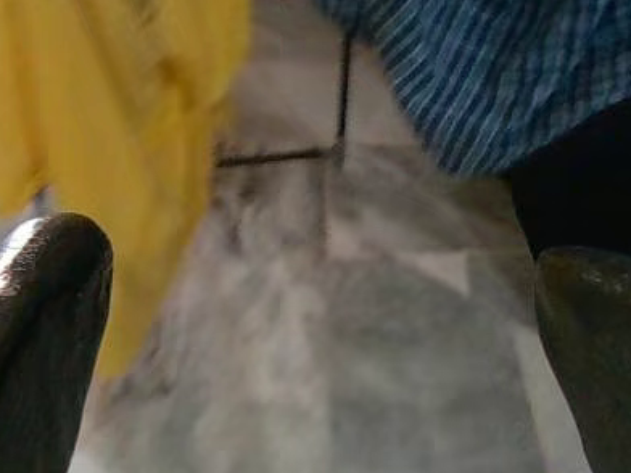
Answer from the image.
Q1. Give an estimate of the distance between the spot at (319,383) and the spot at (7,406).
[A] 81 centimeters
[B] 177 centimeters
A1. A

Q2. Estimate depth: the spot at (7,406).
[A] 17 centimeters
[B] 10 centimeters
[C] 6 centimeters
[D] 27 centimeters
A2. C

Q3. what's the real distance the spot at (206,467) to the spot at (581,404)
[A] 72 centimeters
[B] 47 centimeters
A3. A

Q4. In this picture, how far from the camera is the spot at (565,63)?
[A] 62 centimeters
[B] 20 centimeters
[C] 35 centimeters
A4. A

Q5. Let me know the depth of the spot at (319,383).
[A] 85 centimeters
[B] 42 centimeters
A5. A

